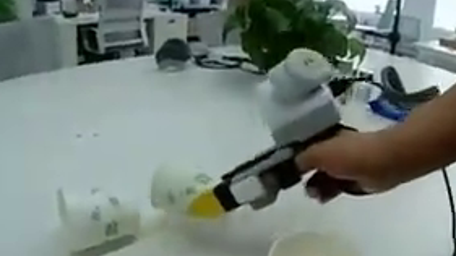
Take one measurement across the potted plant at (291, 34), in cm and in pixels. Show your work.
Actual span ≈ 33.7 cm
Endpoints: (234, 14), (352, 56)
Span in the image = sqrt((352 - 234)^2 + (56 - 14)^2) = 125 px
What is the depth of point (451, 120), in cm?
23.8
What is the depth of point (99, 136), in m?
0.609
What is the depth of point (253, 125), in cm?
71.5
